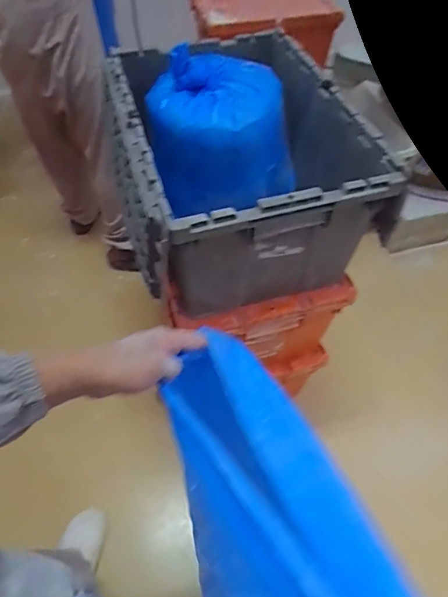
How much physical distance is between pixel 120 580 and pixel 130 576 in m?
0.03

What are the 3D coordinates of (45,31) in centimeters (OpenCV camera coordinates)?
(-49.5, -73.8, 117.7)

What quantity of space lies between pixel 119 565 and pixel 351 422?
1089mm

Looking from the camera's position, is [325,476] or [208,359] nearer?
[325,476]

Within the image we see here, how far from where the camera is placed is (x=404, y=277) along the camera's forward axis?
182.4 centimetres

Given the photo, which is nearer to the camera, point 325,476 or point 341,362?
point 325,476

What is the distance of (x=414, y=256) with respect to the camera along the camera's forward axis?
71.37 inches

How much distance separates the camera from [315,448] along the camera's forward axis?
38.4cm

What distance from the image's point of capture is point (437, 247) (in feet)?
5.82

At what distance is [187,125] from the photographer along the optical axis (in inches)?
34.02

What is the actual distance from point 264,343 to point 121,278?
104.2 centimetres

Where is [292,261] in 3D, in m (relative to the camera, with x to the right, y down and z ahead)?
(0.134, -0.072, 0.833)

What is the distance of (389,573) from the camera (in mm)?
323

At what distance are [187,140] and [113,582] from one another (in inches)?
46.02

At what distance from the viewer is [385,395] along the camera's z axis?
1.80 meters

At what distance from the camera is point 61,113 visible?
1352 mm

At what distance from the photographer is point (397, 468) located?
1.75 metres

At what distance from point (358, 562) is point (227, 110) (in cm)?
76.0

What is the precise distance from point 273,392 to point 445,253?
1.60 meters

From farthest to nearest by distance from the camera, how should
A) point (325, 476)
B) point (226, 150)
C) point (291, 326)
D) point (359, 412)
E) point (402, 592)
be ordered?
point (359, 412), point (291, 326), point (226, 150), point (325, 476), point (402, 592)

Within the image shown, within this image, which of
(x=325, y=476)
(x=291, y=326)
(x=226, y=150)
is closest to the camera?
(x=325, y=476)

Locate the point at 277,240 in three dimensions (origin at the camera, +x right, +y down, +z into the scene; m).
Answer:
(0.095, -0.103, 0.760)

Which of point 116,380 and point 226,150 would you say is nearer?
point 116,380
